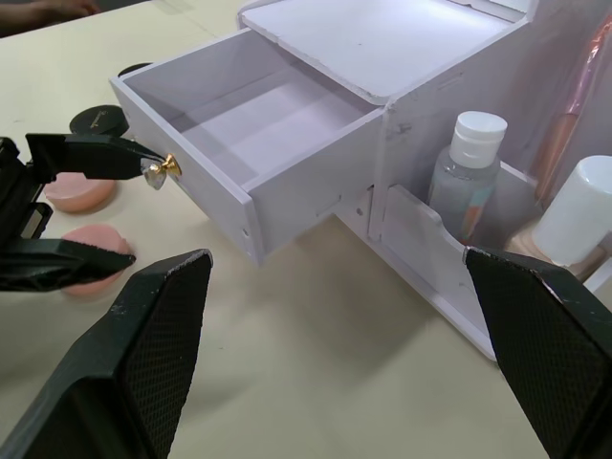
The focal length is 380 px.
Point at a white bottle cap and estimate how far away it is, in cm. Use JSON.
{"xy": [479, 129], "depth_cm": 17.1}
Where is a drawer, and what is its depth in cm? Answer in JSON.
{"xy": [273, 143], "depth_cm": 23.7}
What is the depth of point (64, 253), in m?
0.165
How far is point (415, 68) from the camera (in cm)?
20.1
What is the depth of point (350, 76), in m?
0.200
